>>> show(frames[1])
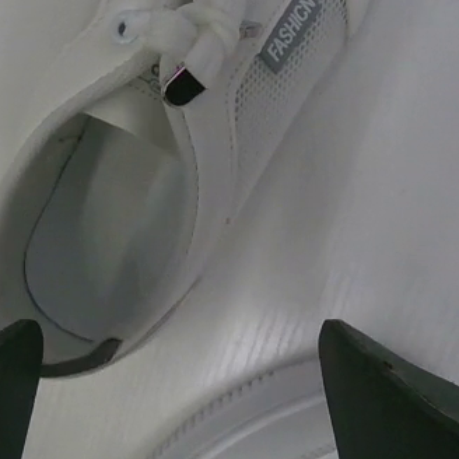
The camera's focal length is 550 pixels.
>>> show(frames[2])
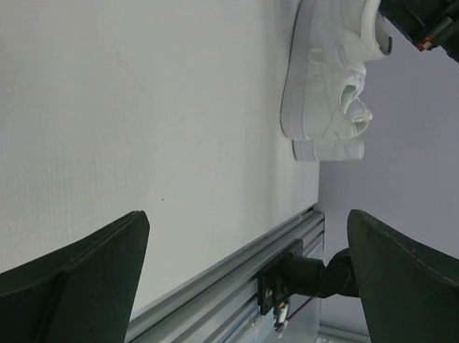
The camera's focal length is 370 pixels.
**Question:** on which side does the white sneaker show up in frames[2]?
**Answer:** right

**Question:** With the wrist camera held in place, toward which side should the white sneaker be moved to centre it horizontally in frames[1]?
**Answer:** right

